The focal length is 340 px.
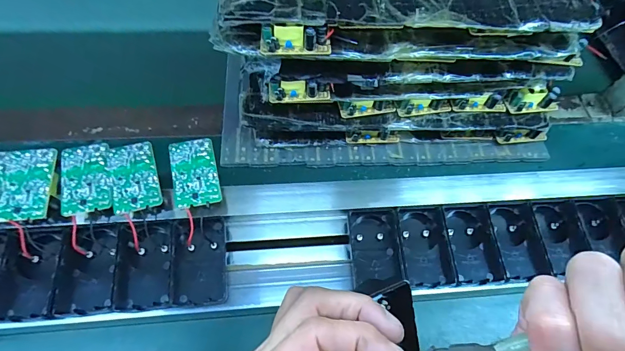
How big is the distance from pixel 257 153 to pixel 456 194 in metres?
0.222

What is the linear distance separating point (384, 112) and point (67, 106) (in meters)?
0.774

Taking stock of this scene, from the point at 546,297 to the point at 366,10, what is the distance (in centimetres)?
25.8

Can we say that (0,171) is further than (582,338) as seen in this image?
Yes

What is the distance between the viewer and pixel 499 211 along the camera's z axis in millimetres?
331

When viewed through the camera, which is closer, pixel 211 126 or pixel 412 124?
pixel 412 124

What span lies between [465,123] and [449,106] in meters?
0.026

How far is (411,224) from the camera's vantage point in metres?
0.324

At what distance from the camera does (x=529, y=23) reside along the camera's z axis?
12.06 inches

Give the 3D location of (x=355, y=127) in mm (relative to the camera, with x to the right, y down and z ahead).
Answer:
(49, -54, 389)

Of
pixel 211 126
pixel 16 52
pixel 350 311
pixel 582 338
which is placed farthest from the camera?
pixel 16 52

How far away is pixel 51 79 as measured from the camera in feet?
2.471

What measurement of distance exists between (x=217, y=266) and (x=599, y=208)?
1.195ft

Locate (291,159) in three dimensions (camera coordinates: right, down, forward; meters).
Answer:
(-0.025, -0.019, 0.407)

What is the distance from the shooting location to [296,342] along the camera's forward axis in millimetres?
172

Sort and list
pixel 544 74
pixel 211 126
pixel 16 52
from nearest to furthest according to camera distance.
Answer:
pixel 544 74, pixel 211 126, pixel 16 52

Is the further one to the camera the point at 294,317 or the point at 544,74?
the point at 544,74

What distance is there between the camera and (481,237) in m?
0.317

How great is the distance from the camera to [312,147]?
1.341ft

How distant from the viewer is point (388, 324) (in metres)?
0.182

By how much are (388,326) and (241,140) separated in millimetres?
290

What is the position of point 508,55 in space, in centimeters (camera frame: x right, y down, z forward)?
(18.6, -11.4, 32.7)

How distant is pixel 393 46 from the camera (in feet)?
1.068
